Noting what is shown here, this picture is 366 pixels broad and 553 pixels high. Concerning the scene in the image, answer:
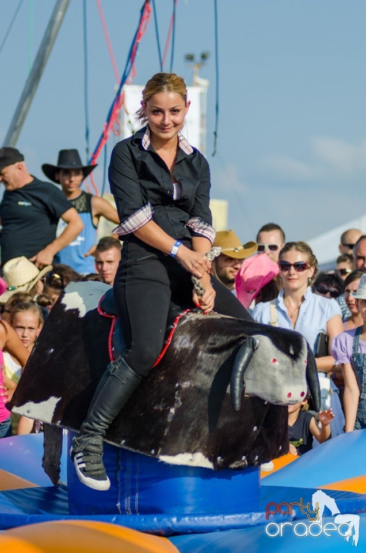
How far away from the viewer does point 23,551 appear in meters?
5.95

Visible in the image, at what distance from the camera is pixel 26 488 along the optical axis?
8.66 metres

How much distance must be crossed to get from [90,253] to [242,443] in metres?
8.39

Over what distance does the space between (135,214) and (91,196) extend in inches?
309

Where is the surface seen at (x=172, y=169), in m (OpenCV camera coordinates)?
(-0.05, -0.52, 7.66)

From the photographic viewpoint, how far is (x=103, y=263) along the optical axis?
44.4 ft

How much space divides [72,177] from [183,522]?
28.5 feet

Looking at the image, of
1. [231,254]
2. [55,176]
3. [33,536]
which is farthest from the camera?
[55,176]

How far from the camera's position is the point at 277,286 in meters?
12.9

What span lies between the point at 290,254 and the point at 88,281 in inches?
119

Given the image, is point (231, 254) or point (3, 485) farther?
point (231, 254)

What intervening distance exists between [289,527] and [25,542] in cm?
108

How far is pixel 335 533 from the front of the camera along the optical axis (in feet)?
20.2

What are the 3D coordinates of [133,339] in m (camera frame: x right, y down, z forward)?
(-0.22, 0.28, 7.05)

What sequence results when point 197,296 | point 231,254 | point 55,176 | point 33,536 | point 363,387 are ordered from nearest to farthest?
1. point 33,536
2. point 197,296
3. point 363,387
4. point 231,254
5. point 55,176

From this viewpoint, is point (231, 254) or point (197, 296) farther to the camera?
point (231, 254)

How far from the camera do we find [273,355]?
22.1 ft

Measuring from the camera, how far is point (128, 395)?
7090 mm

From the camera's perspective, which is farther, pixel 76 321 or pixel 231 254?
pixel 231 254

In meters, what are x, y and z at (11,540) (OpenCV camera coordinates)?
(-0.66, 1.02, 6.08)

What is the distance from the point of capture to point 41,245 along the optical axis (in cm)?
1406

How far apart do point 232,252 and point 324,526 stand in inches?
253

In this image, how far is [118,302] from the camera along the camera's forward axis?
7.41m
